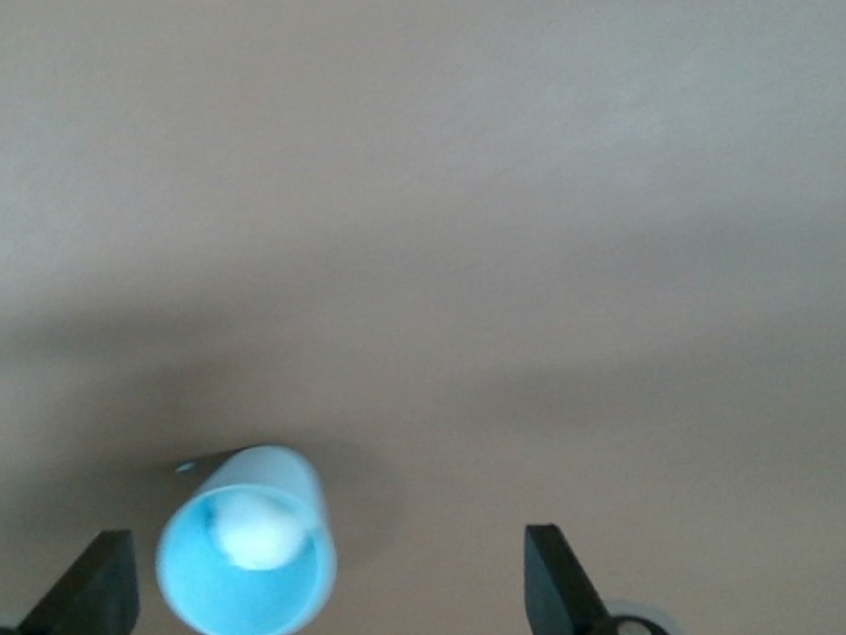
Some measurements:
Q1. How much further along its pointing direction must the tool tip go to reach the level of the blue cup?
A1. approx. 16.9 cm

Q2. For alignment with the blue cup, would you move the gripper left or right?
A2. left

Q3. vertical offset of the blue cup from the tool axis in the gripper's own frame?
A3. down by 9.6 cm

